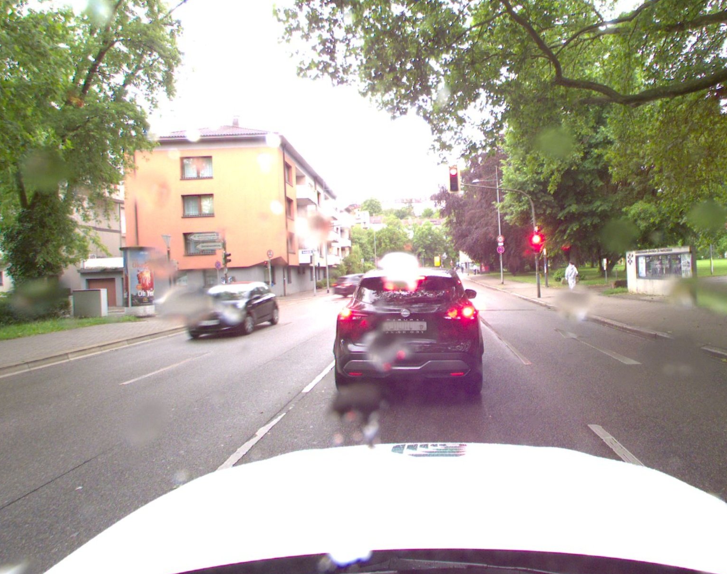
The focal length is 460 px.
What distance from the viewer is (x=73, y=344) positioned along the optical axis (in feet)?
41.6

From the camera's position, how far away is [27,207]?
18.3 m

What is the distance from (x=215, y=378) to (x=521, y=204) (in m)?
27.4

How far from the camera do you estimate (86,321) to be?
1789 cm

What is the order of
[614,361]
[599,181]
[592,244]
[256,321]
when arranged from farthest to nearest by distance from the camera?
[592,244] → [599,181] → [256,321] → [614,361]

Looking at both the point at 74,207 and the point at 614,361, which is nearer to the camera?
the point at 614,361

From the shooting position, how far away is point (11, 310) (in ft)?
58.5

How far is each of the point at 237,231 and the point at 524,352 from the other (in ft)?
98.2

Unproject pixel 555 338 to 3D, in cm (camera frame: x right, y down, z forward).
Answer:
(429, 113, 982)

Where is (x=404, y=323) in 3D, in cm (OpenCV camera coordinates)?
(49, 41, 524)

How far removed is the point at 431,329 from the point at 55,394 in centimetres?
588

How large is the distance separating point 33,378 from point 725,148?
69.3 feet

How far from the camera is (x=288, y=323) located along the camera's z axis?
52.0ft

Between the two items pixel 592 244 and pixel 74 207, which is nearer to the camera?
pixel 74 207

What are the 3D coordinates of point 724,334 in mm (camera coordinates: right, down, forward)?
(7008, 927, 8145)

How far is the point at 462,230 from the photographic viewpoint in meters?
56.7

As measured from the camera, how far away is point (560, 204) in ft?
108

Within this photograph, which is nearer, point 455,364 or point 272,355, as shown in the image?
point 455,364

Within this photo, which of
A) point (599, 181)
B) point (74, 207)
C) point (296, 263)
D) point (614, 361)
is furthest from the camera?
point (296, 263)

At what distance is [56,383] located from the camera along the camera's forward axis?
27.4 ft

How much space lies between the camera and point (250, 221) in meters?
35.1

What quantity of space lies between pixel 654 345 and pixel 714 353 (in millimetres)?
1215

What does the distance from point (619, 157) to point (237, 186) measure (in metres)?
28.0
